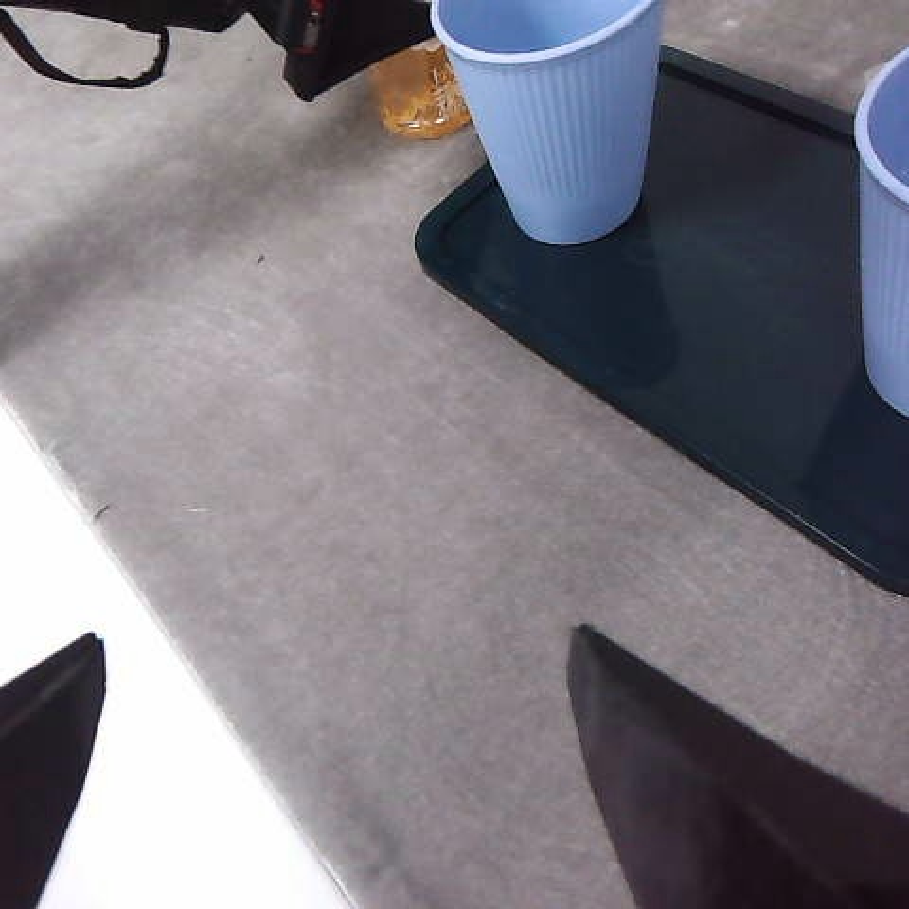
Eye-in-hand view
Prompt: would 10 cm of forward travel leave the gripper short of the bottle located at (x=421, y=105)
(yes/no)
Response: Yes.

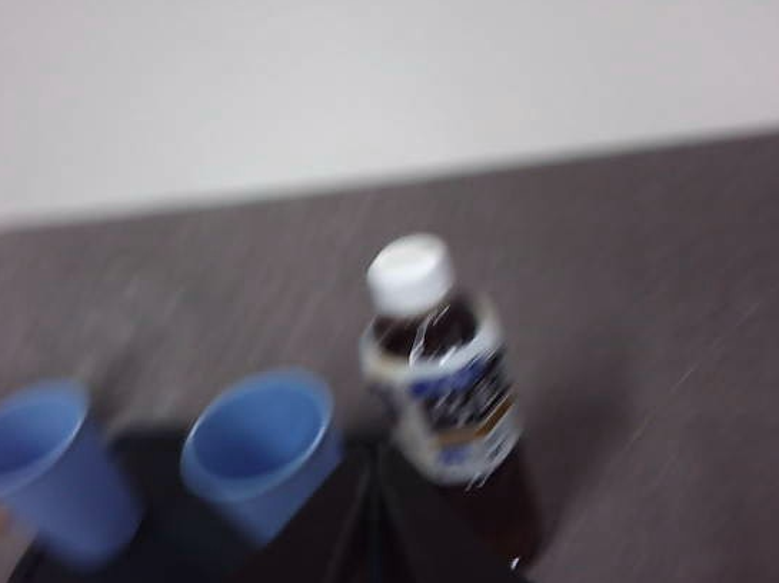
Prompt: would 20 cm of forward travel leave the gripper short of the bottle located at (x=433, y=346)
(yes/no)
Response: No.

